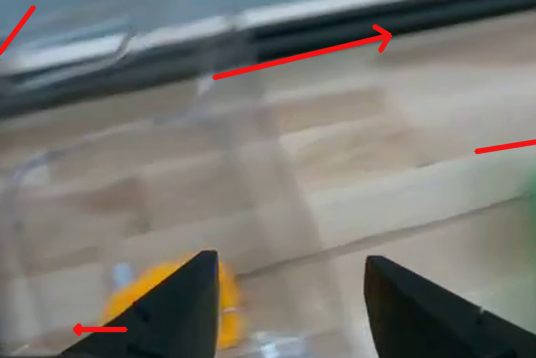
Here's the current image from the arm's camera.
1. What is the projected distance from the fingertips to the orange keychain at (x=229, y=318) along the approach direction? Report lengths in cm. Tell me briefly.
Roughly 13.2 centimeters.
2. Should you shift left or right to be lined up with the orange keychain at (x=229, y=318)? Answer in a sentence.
Pretty sure it's left.
